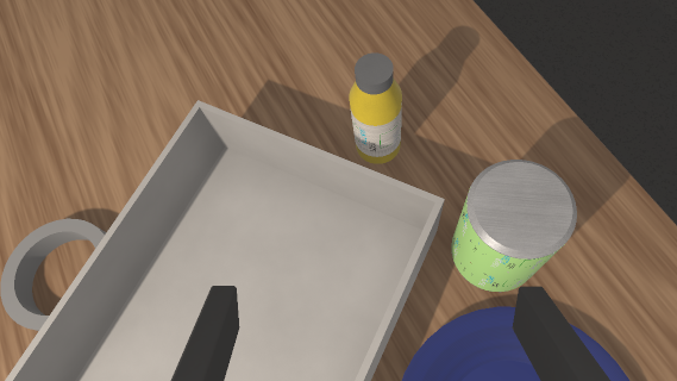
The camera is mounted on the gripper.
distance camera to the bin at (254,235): 466 millimetres.
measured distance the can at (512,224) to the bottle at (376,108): 142 millimetres.
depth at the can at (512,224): 335 millimetres.
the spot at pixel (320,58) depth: 544 millimetres.
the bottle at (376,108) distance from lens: 403 millimetres.
